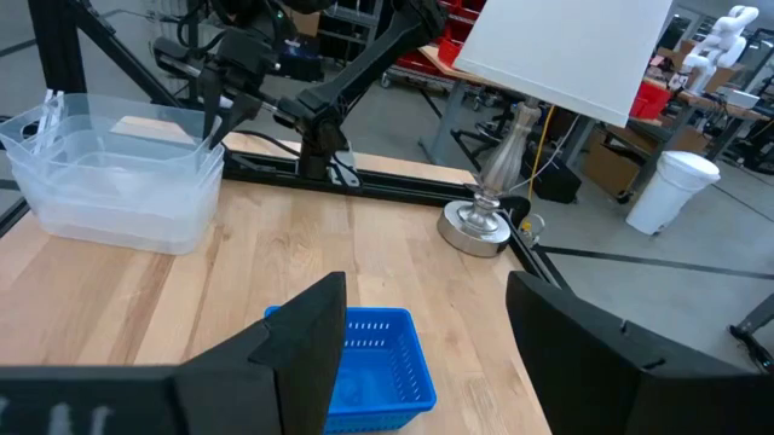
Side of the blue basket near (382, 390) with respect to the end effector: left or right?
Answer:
left
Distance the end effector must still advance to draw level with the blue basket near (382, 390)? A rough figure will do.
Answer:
about 213 millimetres
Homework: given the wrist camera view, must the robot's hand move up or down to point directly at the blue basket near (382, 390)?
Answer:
down
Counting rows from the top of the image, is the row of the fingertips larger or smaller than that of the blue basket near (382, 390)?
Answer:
smaller
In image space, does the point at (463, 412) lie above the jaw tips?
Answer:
no
